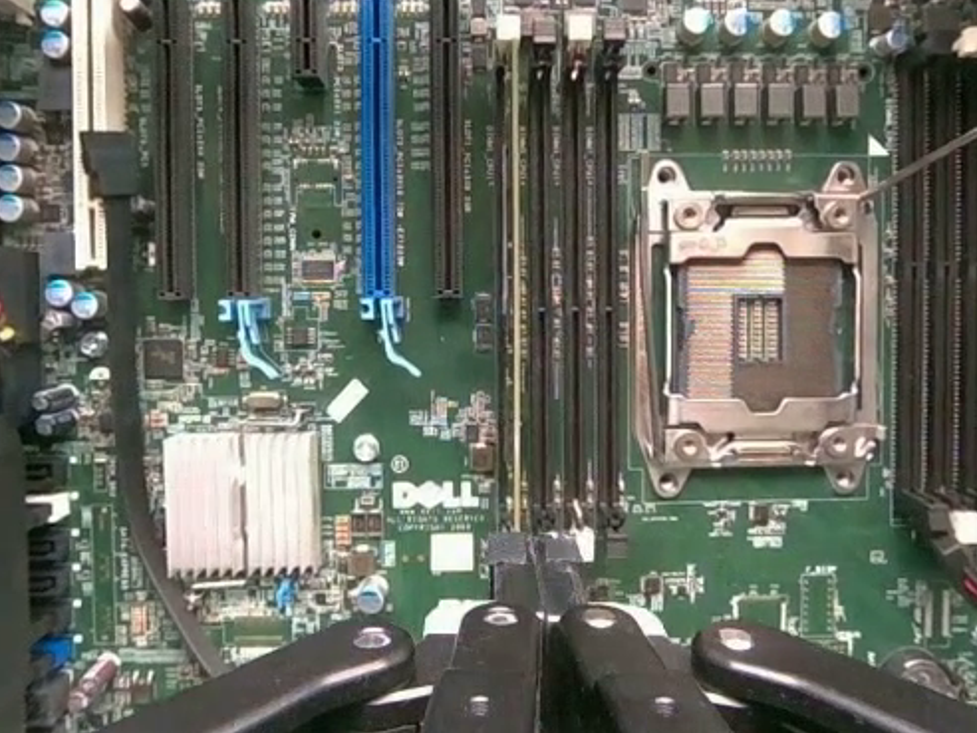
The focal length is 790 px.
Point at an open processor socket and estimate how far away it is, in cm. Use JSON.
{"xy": [757, 314], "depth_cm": 24.0}
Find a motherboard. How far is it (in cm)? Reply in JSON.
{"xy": [431, 426], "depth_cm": 24.1}
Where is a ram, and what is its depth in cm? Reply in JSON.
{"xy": [513, 285], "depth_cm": 23.5}
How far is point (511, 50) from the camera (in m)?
0.219
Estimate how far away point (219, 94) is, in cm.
23.7
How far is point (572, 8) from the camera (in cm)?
23.9
